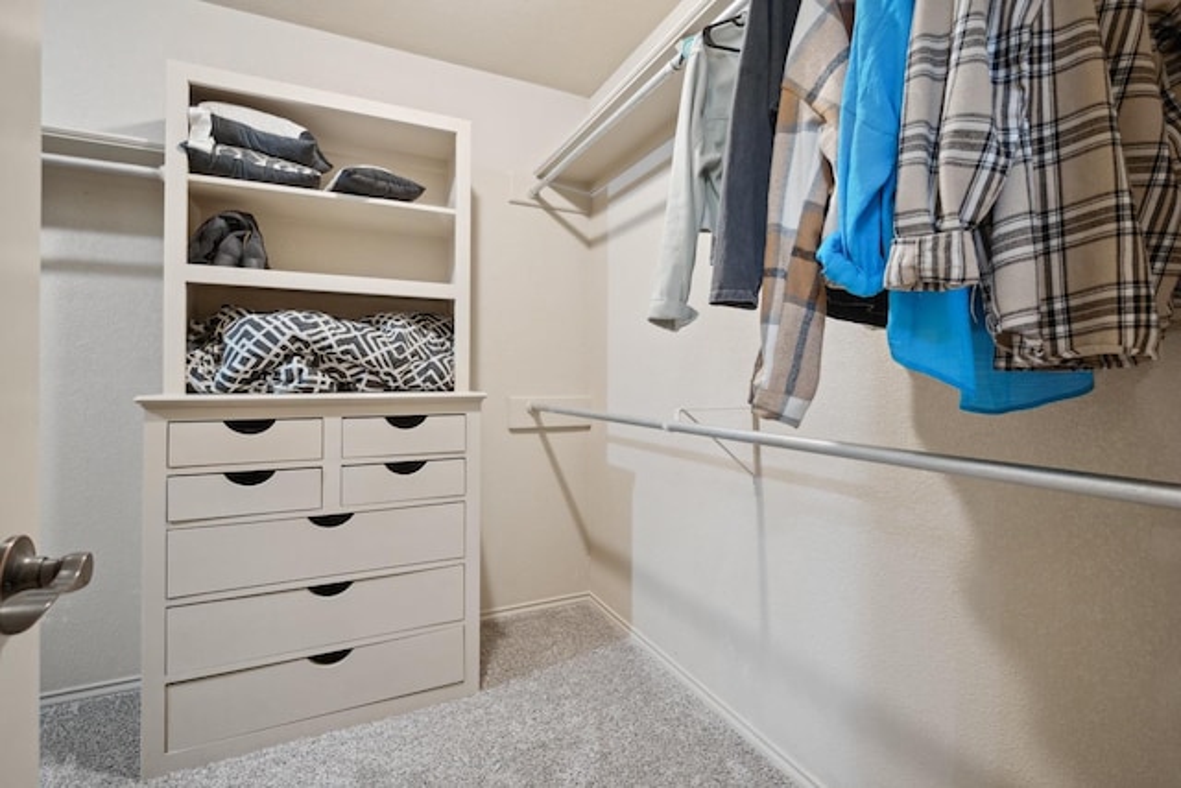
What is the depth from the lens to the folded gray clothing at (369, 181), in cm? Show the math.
Edges: (333, 176), (425, 190)
Physical span across the view ≈ 28.0 cm
Span in the image = √((425 - 333)² + (190 - 176)²) = 93 px
Focal length ≈ 510 px
Depth = focal length · physical span / span in the image = 510 · 28.0 / 93 = 153.5 cm
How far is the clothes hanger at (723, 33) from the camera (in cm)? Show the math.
Edges: (700, 33), (744, 33)
Physical span across the view ≈ 8.2 cm
Span in the image = 744 - 700 = 44 px
Depth = focal length · physical span / span in the image = 510 · 8.2 / 44 = 95.0 cm
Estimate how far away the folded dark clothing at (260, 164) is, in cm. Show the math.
Edges: (186, 156), (322, 175)
Physical span across the view ≈ 37.5 cm
Span in the image = √((322 - 186)² + (175 - 156)²) = 137 px
Depth = focal length · physical span / span in the image = 510 · 37.5 / 137 = 139.6 cm
